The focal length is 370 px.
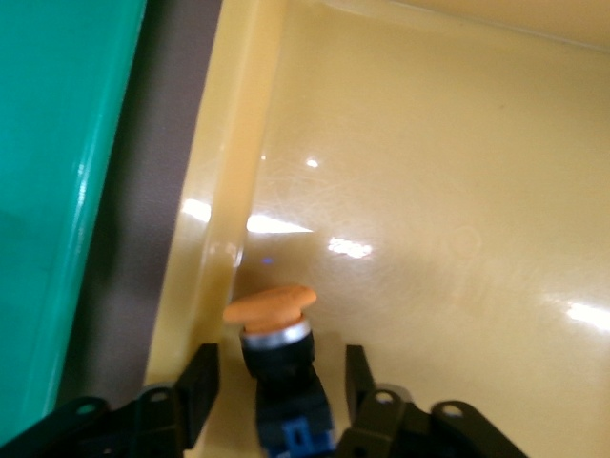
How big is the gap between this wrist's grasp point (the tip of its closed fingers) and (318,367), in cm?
1.9

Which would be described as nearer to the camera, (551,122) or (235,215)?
(235,215)

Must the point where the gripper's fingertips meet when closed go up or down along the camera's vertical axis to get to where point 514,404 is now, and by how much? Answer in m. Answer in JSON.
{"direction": "down", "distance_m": 0.026}

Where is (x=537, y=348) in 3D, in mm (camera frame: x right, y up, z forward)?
(115, -59, 183)

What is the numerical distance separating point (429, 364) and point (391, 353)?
0.020m

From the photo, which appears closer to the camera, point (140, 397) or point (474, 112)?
point (140, 397)

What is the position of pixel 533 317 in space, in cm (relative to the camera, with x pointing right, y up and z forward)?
(11.3, -4.3, 18.3)

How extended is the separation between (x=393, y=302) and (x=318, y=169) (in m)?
0.073

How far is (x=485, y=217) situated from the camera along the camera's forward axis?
7.14 inches

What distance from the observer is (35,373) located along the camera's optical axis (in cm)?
14.4

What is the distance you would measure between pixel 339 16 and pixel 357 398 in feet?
0.548

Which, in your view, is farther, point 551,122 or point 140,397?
point 551,122

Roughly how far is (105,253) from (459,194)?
169mm

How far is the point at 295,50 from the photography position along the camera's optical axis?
0.569ft

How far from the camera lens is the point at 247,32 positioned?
0.478 feet

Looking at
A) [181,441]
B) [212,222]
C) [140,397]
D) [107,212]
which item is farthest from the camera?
[107,212]

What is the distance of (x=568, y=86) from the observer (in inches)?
7.33

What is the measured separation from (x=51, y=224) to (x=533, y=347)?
0.237 m

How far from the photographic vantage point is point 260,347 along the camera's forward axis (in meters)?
0.141

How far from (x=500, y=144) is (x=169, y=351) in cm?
17.9

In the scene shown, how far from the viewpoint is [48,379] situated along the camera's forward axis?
143 mm

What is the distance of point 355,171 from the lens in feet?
0.577

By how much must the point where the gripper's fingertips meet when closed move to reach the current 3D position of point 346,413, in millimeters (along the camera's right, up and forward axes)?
(29, -27, 10)

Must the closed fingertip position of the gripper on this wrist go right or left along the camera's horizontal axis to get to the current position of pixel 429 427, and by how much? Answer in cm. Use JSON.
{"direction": "right", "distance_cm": 4.6}

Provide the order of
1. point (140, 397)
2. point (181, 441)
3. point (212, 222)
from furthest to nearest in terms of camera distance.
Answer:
point (212, 222) → point (140, 397) → point (181, 441)

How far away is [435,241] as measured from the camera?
179 mm

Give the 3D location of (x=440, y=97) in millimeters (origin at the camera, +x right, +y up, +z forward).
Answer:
(65, 65, 180)
